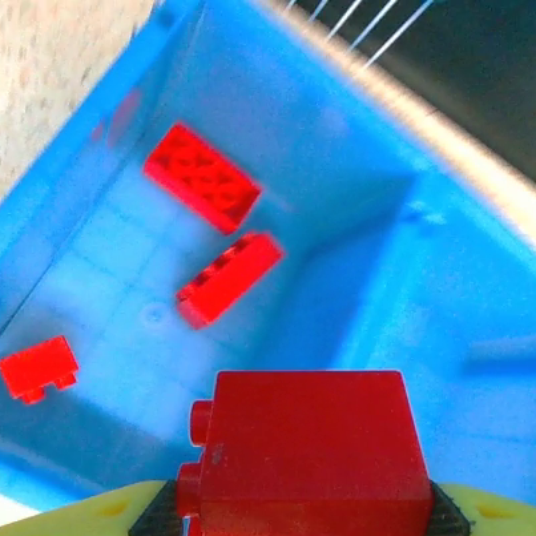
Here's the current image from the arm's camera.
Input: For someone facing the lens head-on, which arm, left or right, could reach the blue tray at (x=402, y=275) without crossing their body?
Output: Left.
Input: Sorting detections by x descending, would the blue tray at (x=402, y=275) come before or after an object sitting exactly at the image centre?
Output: Before.
